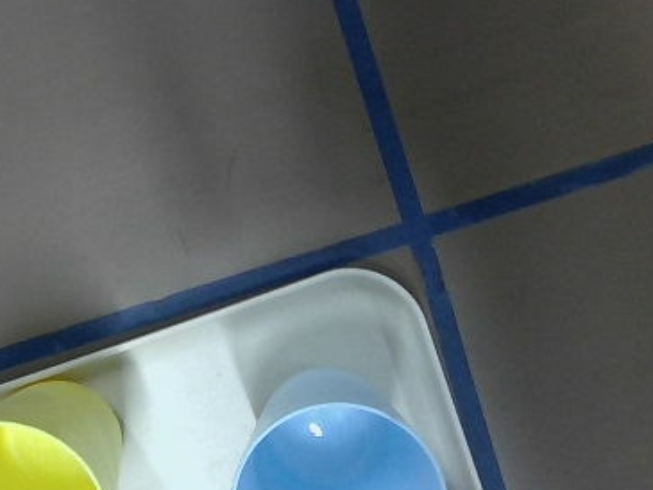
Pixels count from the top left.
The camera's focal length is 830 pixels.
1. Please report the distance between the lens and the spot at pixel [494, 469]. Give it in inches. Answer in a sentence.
The range from the camera to the spot at pixel [494, 469] is 15.4 inches.
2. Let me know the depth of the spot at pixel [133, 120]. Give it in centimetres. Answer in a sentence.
The camera is separated from the spot at pixel [133, 120] by 35.9 centimetres.
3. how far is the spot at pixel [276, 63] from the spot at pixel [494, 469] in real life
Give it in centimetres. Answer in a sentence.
In the real scene, the spot at pixel [494, 469] and the spot at pixel [276, 63] are separated by 21.0 centimetres, point to point.
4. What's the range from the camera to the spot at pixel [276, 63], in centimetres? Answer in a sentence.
From where the picture was taken, the spot at pixel [276, 63] is about 36.1 centimetres away.
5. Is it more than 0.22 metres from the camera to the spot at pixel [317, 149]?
Yes.
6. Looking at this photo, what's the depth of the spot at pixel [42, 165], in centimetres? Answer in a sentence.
Along the camera's viewing axis, the spot at pixel [42, 165] is 35.8 centimetres out.
